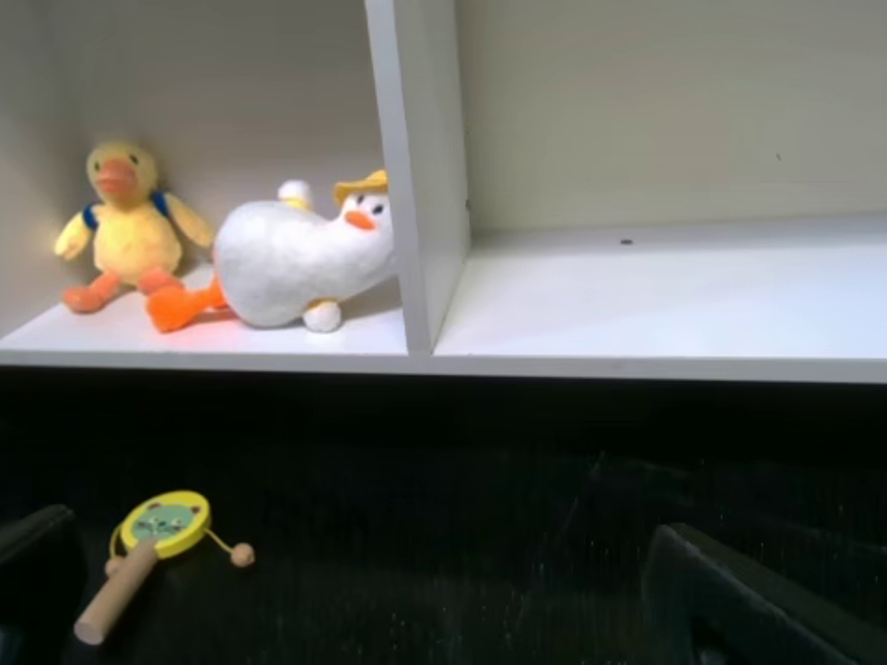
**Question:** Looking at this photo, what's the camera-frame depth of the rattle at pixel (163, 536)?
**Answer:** 337 millimeters

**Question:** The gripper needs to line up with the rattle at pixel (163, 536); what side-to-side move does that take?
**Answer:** 120 millimeters to the left

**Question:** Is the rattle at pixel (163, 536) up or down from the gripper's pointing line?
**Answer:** down

